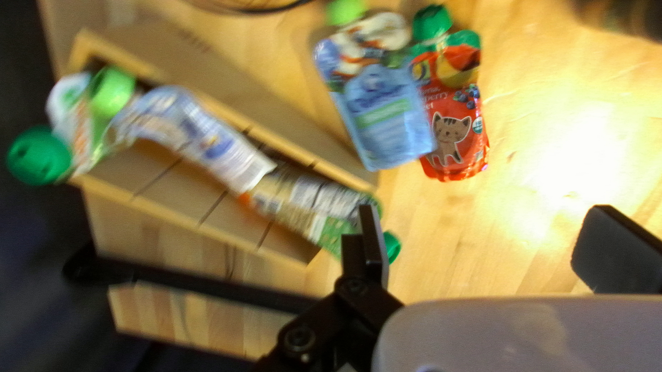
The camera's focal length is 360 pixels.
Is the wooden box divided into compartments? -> Yes, dividers split the wooden box into compartments.
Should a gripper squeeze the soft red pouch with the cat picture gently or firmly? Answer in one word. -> Gently
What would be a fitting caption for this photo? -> A robot gripper hovers over colorful capped pouches and a wooden box on a wooden surface.
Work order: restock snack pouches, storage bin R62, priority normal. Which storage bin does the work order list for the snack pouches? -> Bin R62
Which is closer to where the photo was taken from, the spot at pixel [583, 307] or the blue pouch near [386, 121]? -> spot at pixel [583, 307]
